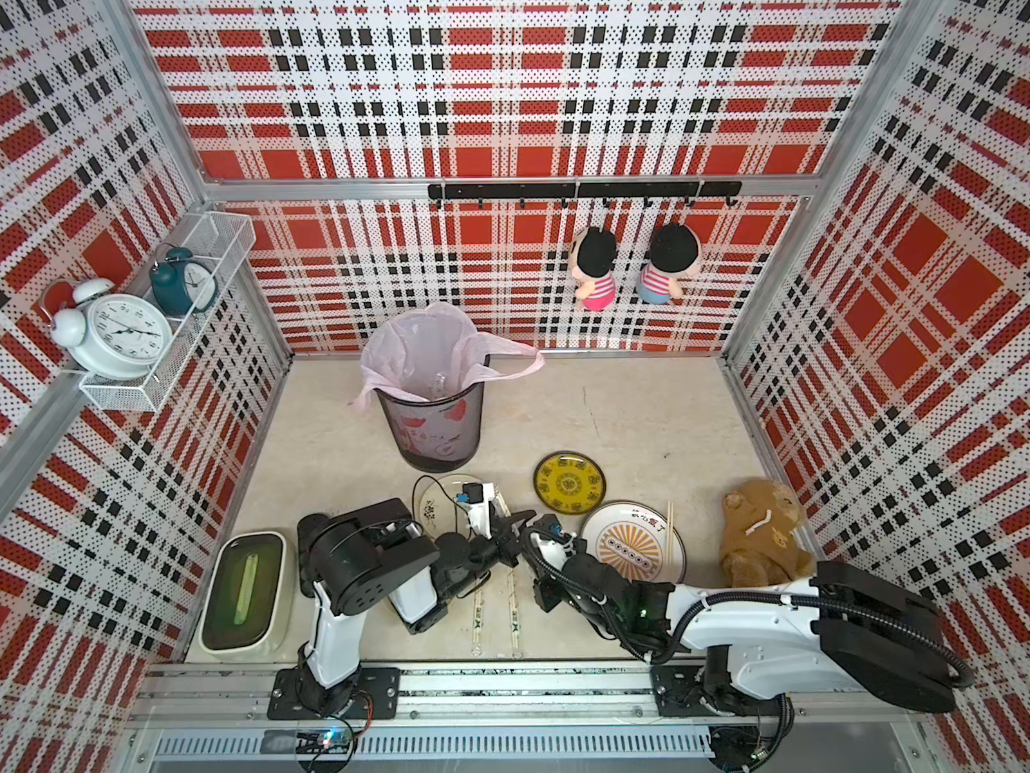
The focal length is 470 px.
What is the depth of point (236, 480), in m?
1.058
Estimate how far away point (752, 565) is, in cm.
80.1
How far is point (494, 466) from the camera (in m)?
1.032
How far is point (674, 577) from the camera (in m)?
0.850
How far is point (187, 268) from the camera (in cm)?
73.7
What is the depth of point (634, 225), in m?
1.007
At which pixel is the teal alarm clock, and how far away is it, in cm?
(182, 286), 72.2 cm
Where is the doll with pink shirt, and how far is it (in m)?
(594, 252), 0.962 m
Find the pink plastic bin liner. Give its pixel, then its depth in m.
(436, 352), 0.987 m
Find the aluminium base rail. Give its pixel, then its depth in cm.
(445, 712), 74.6 cm
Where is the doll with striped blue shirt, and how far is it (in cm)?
(675, 254), 93.9 cm
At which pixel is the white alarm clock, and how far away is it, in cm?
(118, 336), 63.8 cm
